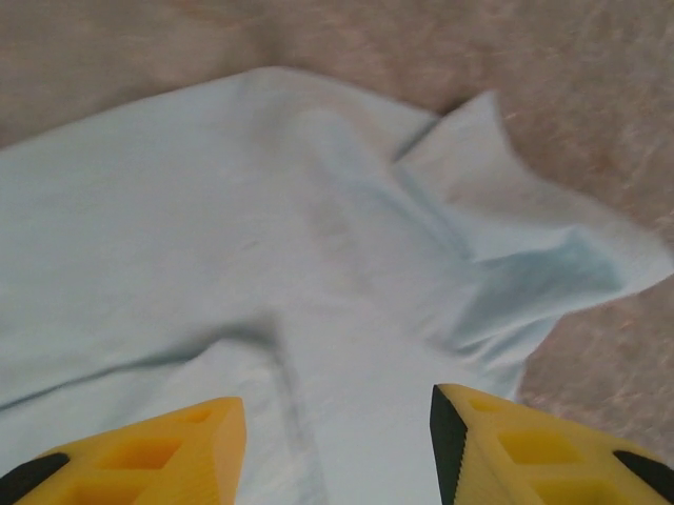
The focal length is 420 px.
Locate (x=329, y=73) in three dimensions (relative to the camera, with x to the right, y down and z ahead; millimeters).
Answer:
(-1, -76, 173)

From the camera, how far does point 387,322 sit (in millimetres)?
208

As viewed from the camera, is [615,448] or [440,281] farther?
[440,281]

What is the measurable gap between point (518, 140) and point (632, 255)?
0.073 metres

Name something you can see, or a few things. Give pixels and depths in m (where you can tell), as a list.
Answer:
- sleeve (527, 253)
- cloth (263, 242): 0.183 m

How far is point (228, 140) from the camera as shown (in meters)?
0.169

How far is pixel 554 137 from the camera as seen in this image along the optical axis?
0.683 ft

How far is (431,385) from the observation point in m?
0.224

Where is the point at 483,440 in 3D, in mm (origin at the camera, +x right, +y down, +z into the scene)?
(24, 30, 65)

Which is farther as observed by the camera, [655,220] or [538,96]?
[655,220]

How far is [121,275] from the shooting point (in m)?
0.171

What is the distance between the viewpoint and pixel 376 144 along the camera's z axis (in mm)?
186

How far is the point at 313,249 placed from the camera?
0.190 meters

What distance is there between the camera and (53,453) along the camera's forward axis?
64 millimetres

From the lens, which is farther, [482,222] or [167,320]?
[482,222]

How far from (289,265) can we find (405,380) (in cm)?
9.1

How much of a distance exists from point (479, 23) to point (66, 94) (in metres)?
0.174

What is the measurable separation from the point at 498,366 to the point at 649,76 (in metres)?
0.173
